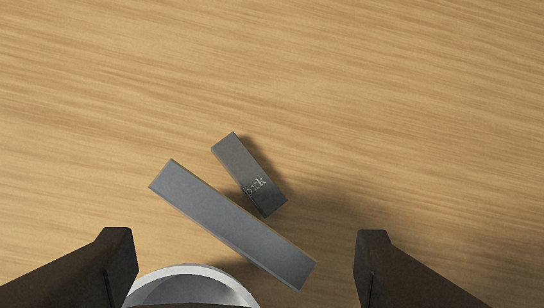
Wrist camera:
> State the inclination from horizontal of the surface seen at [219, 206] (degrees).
approximately 0°
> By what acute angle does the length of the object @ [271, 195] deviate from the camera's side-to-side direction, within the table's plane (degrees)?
approximately 51°
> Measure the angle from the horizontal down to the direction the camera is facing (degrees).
approximately 75°
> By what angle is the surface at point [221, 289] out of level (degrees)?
approximately 1°
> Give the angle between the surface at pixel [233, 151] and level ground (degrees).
approximately 0°
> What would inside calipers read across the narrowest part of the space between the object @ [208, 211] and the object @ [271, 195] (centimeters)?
approximately 1.2cm
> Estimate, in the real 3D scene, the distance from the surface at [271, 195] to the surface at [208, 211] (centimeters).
approximately 9.3cm
